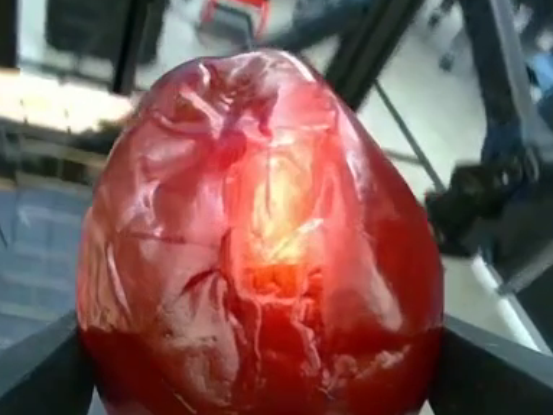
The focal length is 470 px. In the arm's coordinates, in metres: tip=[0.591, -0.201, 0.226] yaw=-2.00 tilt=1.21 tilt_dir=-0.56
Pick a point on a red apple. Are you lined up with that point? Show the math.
Red apple: at (259, 269)
Going straight down, the gripper lands at: (255, 333)
Offset right in the image ≈ -0.014 m
Offset up in the image ≈ -0.015 m, ignoring height (the point only appears above the landing spot because of the viewpoint)
Image right, in the arm's axes = (cos(yaw), sin(yaw)) = (cos(-2.00), sin(-2.00)) = (-0.416, -0.909)
Image up, in the arm's axes = (-sin(yaw), cos(yaw)) = (0.909, -0.416)
Move = offset right * image right + offset up * image up = -0.014 * (-0.416, -0.909) + (-0.015) * (0.909, -0.416) = (-0.008, 0.019) m
Target = tip + move = (0.591, -0.201) + (-0.008, 0.019) = (0.583, -0.182) m
Length of the move = sqrt((-0.008)^2 + 0.019^2) = 0.021 m
Lined up (within 0.02 m)? 0.021 >= 0.02, so no
